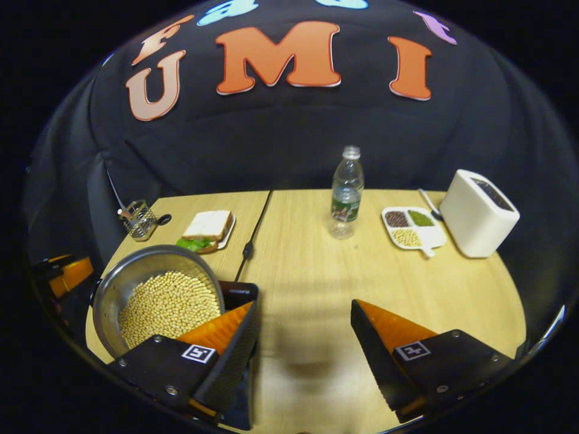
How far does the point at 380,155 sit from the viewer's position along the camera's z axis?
0.530m

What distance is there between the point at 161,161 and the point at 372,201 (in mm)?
699

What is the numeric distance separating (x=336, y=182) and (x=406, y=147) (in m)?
0.375

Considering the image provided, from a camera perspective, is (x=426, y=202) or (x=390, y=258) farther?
(x=426, y=202)

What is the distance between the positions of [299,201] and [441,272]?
379 mm

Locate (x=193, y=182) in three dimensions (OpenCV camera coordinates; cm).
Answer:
(-33.8, -14.7, 64.0)

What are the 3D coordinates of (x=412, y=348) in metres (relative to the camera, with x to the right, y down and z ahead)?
(0.054, 0.064, 0.055)

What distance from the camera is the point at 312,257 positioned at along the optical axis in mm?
351

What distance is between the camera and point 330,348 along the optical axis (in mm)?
209

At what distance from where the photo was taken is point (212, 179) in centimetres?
63.4

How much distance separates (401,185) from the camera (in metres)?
0.593

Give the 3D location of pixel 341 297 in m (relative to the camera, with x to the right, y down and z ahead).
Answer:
(0.080, 0.140, 0.276)

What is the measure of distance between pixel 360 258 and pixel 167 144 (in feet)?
2.245

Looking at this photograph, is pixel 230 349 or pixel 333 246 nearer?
pixel 230 349

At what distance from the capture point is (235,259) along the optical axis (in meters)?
0.363

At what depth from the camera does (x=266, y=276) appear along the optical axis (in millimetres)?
326

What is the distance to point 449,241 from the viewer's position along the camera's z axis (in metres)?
0.338

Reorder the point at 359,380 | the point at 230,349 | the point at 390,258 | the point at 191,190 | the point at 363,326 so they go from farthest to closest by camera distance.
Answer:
the point at 191,190, the point at 390,258, the point at 359,380, the point at 363,326, the point at 230,349

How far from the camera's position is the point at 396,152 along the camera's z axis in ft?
1.697

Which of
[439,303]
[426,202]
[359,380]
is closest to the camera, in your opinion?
[359,380]

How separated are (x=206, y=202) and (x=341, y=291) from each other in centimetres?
45.5

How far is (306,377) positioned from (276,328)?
97 millimetres

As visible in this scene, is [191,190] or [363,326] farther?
[191,190]
